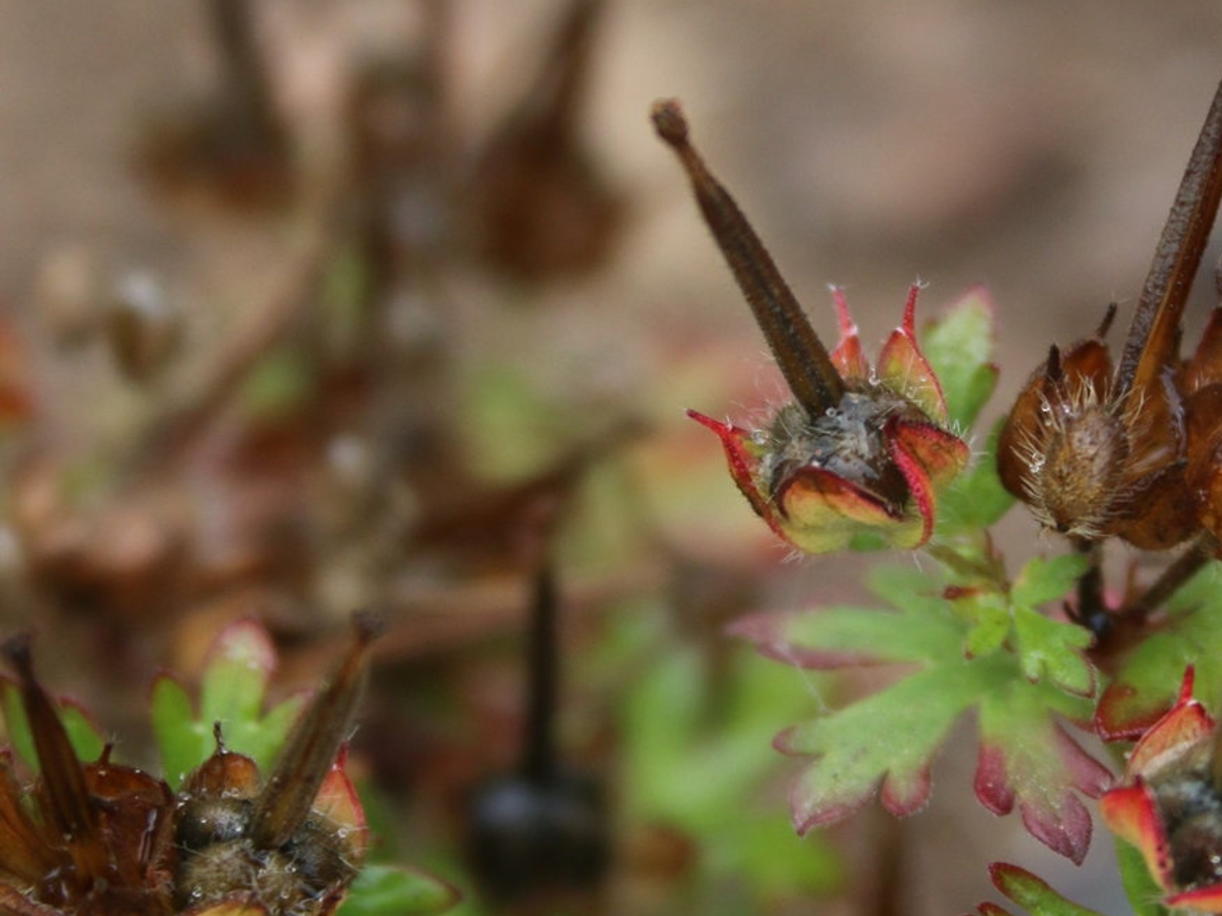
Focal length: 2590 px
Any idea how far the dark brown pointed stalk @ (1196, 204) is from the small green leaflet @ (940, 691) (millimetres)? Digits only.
19

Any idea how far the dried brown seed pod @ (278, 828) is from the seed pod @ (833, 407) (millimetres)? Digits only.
22

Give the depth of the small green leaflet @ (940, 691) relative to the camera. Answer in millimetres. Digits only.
89

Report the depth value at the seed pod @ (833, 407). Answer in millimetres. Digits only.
84

